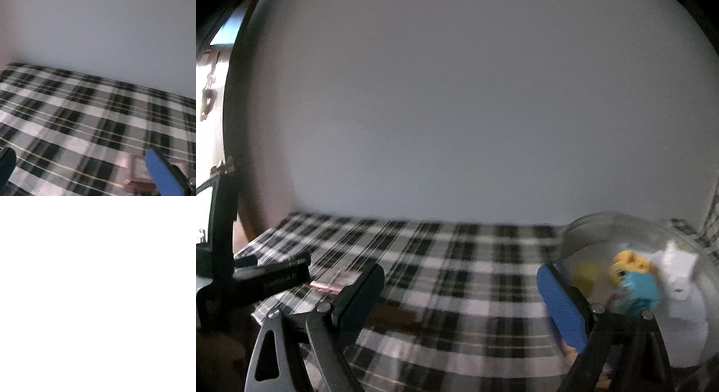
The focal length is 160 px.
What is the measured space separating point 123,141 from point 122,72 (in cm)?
16.2

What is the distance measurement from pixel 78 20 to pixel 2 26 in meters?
0.224

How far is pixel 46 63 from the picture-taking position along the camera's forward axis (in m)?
0.355

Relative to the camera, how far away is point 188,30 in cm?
22.4

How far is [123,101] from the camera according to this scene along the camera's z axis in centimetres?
25.3

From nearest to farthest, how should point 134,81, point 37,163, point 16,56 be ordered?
point 37,163 < point 134,81 < point 16,56

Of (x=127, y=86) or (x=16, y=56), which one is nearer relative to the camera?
(x=127, y=86)

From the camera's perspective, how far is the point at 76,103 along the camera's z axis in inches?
9.51

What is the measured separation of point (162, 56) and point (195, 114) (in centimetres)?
12.1

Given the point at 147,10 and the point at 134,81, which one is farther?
the point at 134,81

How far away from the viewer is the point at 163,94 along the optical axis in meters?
0.280

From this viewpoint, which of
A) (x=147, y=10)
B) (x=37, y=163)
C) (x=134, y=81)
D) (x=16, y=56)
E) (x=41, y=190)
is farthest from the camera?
(x=16, y=56)

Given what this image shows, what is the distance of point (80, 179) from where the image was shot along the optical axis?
14.5cm

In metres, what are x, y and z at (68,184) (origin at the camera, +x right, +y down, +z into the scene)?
(-0.028, 0.087, 0.139)

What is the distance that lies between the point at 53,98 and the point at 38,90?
3.7 cm

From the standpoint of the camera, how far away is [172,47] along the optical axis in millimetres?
251

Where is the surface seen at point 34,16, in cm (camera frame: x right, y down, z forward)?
(-13.5, -18.5, 29.5)

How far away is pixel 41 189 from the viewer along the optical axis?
130mm

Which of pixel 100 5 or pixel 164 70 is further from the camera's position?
pixel 164 70

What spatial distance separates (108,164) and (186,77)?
0.741 ft

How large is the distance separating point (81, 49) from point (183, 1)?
22.4 cm

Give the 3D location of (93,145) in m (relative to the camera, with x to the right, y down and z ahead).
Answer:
(-0.005, 0.057, 0.181)

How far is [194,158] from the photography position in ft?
0.554
